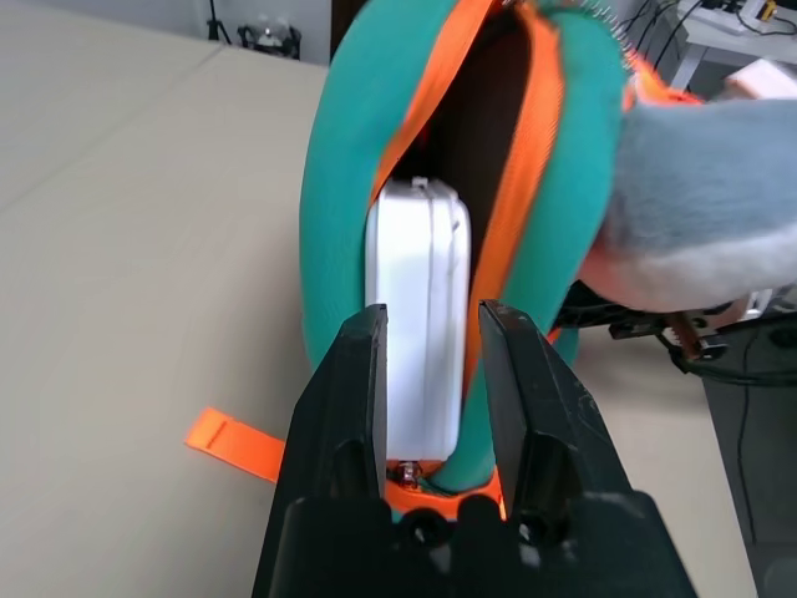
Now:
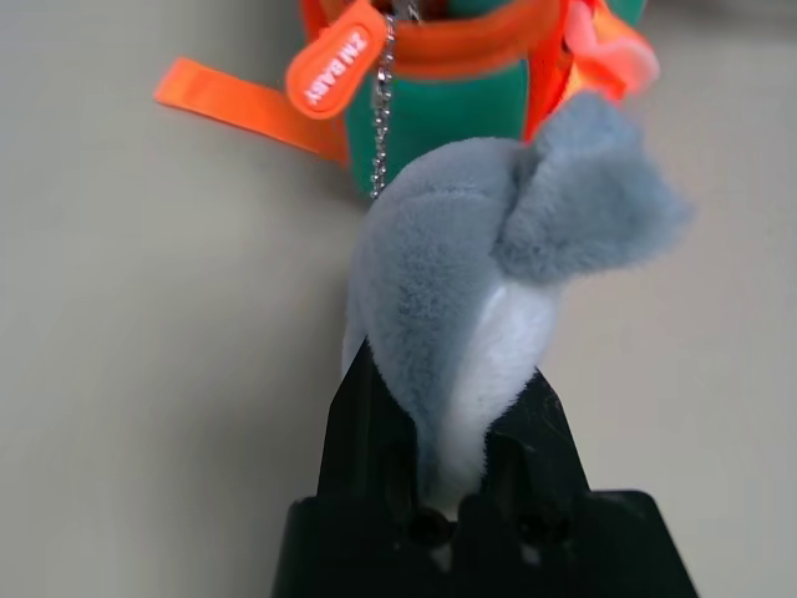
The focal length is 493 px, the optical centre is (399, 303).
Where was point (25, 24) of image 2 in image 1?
[93, 372]
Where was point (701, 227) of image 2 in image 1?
hidden
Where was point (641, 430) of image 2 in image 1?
out of view
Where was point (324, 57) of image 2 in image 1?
hidden
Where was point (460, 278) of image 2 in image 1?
out of view
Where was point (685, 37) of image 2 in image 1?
hidden
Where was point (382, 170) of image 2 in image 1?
hidden
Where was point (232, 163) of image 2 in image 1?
[237, 504]
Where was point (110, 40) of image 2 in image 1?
[155, 388]
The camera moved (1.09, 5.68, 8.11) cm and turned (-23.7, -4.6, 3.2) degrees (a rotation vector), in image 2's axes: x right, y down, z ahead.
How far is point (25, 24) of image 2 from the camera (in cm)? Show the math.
Match in image 1: (93, 372)
Lens distortion: small
With the camera's turn undone = (93, 372) rotated by (23.7, 4.6, -3.2) degrees = (138, 182)
Disparity in y = 182 - 24 = 158 px
Pixels from centre = 182 - 303 = -121 px
Depth = (focal length * move down - pixels from centre * move ahead) / disparity = (493 * 5.68 - (-121) * 8.11) / 158 = (2800.24 - (-981.31)) / 158 = 3781.55 / 158 = 23.9 cm
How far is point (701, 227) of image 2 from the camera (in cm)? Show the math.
Match in image 1: hidden, so can't triangulate
Estimated depth: about 21.5 cm
